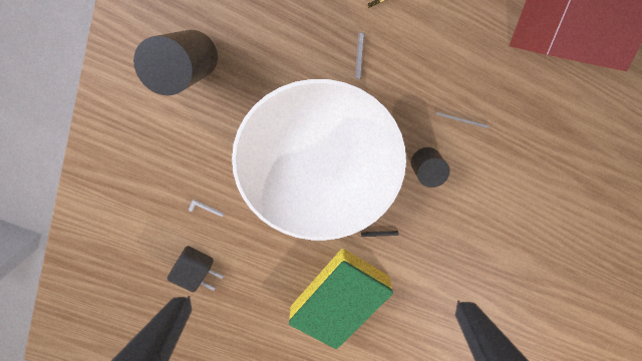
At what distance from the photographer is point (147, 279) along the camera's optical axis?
0.420 metres

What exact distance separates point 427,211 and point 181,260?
251mm

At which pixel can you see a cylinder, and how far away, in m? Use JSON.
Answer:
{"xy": [175, 60], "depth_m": 0.256}

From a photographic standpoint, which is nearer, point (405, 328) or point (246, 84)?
point (246, 84)

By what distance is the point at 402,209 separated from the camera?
0.380 meters

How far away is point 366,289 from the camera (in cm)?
38.8

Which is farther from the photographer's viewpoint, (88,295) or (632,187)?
(88,295)

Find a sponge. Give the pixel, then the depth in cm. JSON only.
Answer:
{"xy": [340, 299], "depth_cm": 39.4}

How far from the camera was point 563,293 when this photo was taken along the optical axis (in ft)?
1.390

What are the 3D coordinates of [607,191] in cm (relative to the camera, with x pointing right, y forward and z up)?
(27.9, 37.0, -1.0)

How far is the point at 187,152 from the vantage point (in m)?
0.357

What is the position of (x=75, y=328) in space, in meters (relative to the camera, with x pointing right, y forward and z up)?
(-0.291, 0.451, -0.175)

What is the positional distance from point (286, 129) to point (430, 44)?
0.142 m

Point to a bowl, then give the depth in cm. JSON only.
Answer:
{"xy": [319, 159], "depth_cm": 35.5}

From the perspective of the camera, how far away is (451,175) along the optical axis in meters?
0.365

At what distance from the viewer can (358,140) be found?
0.346m

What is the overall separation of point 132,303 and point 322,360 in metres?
0.234

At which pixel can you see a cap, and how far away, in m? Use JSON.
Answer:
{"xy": [429, 167], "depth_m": 0.331}

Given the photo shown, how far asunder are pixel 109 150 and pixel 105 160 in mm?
12

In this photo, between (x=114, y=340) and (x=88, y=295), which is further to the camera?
(x=114, y=340)

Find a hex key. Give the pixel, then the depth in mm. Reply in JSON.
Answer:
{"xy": [205, 207], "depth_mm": 377}

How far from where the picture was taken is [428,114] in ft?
1.115
